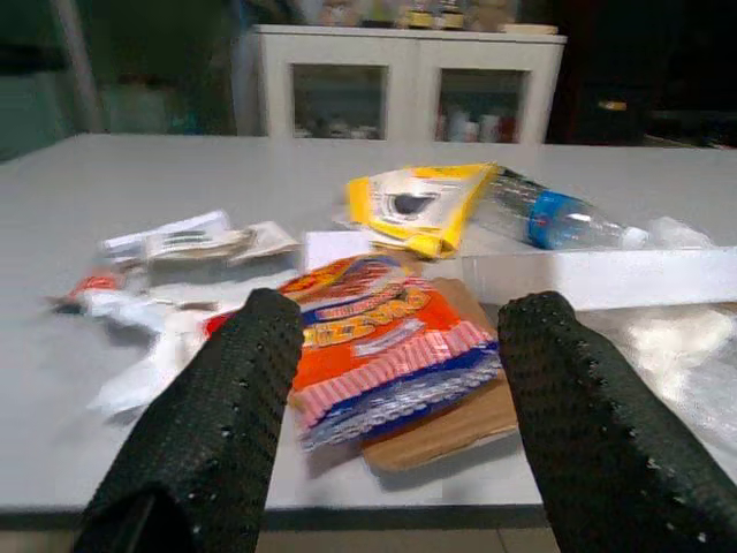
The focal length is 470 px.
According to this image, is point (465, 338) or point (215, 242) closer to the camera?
point (465, 338)

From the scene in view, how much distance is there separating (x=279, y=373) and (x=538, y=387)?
4.8 centimetres

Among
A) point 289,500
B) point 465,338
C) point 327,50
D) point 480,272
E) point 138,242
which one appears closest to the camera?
point 289,500

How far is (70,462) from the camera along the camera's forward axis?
0.671 feet

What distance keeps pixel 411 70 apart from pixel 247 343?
118.6 centimetres

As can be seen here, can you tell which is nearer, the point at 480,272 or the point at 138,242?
the point at 480,272

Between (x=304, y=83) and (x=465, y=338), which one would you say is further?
(x=304, y=83)

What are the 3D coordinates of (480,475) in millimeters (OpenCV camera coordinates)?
(51, 90, 205)

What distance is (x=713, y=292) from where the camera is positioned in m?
0.258

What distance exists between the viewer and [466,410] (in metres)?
0.216

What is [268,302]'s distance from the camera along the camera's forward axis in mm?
93

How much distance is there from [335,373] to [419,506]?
0.064 metres

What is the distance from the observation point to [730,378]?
0.239 meters

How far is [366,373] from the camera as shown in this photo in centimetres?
20.4

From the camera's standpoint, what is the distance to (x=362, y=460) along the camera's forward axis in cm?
20.9

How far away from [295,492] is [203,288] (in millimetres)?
164

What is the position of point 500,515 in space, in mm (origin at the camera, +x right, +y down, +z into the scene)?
(57, 103, 195)

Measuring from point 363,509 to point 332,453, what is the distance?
31mm

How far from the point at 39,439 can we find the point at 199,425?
0.209 metres

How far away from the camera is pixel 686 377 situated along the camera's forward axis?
238mm

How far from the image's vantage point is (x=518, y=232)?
1.488ft

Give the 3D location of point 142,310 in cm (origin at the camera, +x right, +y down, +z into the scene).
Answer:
(-12.9, 2.3, 26.9)

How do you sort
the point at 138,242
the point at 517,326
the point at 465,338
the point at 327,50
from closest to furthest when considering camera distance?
the point at 517,326 < the point at 465,338 < the point at 138,242 < the point at 327,50
